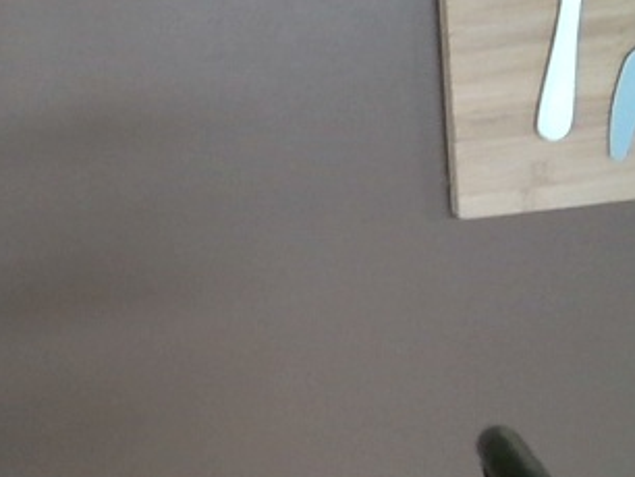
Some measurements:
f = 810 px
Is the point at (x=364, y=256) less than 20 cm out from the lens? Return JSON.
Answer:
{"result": false}
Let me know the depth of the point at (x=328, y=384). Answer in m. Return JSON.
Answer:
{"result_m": 0.600}
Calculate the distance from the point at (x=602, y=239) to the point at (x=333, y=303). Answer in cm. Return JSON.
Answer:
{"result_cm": 19.6}
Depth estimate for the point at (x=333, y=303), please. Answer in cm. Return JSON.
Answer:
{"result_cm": 58.5}
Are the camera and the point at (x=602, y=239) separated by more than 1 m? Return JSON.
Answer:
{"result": false}
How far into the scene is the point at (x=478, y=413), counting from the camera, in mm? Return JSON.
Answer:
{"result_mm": 622}
